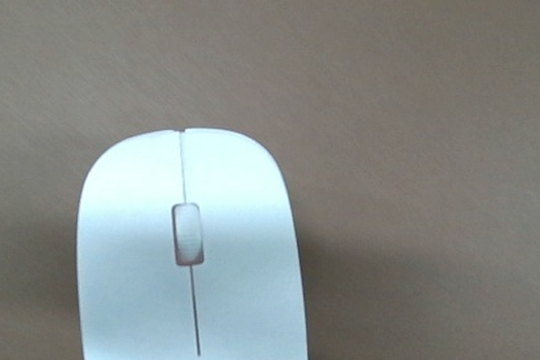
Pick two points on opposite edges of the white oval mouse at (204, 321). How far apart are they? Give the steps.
Real size ≈ 5.8 cm
Edge pixels: (82, 333), (304, 312)
Apparent size = sqrt((304 - 82)^2 + (333 - 312)^2) = 223 px
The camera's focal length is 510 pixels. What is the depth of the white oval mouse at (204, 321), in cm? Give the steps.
Distance from the camera = focal length * real size / apparent size = 510 * 5.8 / 223 = 13.3 cm
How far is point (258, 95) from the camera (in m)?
0.182
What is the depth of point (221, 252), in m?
0.134
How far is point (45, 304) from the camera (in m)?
0.177
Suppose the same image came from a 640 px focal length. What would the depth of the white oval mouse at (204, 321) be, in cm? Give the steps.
Distance from the camera = focal length * real size / apparent size = 640 * 5.8 / 223 = 16.6 cm
